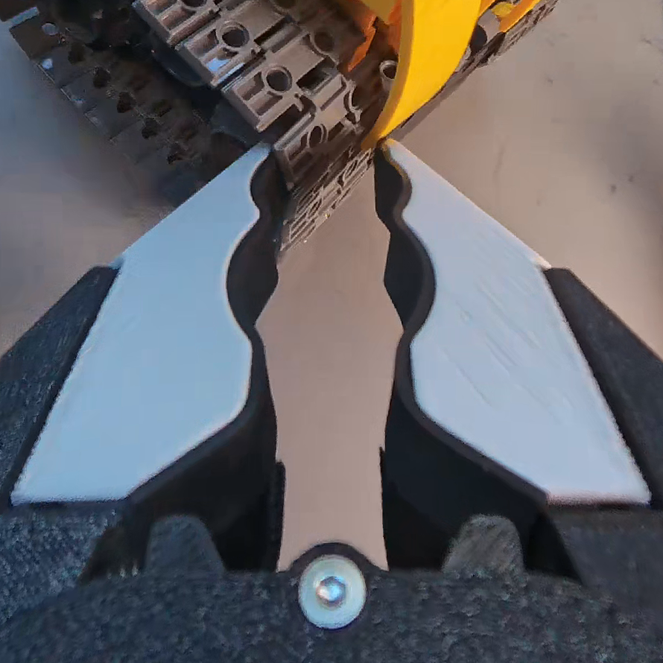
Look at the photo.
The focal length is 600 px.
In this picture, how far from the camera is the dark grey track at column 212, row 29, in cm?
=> Close to 11.4 cm.
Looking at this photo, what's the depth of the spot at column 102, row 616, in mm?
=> Roughly 56 mm.
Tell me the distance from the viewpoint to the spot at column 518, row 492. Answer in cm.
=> Maybe 6.8 cm.
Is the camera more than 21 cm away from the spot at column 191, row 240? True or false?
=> False
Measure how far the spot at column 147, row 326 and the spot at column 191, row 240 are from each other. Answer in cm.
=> The distance is about 2.0 cm.
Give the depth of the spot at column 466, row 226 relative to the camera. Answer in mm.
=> 101 mm or so.
